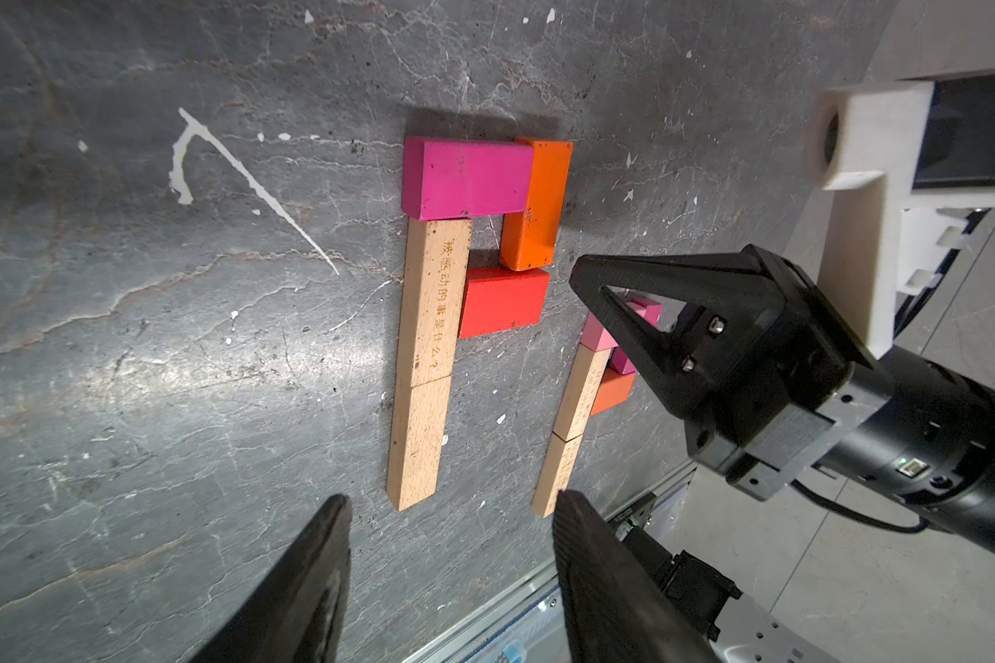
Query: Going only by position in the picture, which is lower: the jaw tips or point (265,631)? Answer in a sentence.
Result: In the picture, point (265,631) appears lower than the jaw tips.
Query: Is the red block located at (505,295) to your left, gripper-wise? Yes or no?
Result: no
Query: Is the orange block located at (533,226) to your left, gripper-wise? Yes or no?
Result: no
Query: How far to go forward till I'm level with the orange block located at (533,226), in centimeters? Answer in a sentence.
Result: In the pointing direction, the distance still to close between the jaws and the orange block located at (533,226) is 13 cm.
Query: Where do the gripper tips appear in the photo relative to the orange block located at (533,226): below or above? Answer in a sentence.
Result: The gripper tips appear below the orange block located at (533,226) in the photo.
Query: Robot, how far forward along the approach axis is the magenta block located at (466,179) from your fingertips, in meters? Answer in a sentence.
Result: The approach depth from the fingertips to the magenta block located at (466,179) is about 0.10 m.
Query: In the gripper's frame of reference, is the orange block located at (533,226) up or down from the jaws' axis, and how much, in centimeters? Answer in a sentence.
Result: The up/down move of the end effector in its own frame that lines it up with the orange block located at (533,226) is 3 cm up.
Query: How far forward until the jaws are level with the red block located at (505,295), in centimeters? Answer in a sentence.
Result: The approach depth from the fingertips to the red block located at (505,295) is about 12 cm.
